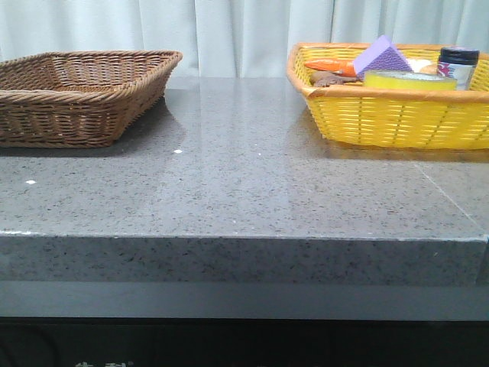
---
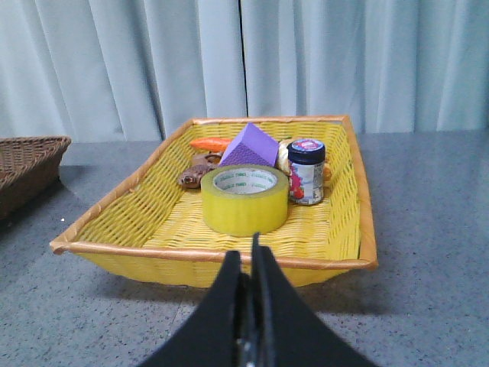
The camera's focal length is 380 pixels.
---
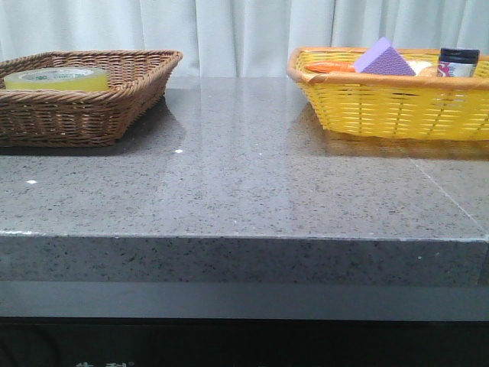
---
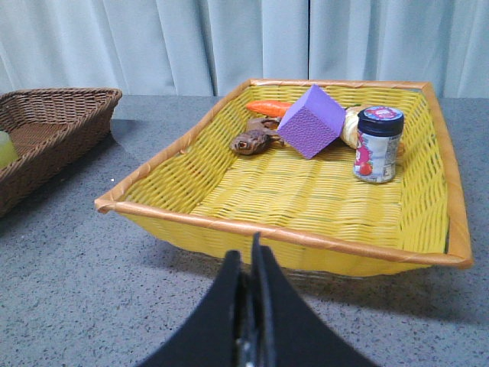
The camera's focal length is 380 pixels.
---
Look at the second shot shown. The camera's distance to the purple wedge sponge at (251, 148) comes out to 52.6cm.
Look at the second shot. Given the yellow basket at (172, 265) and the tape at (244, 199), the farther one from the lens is the tape.
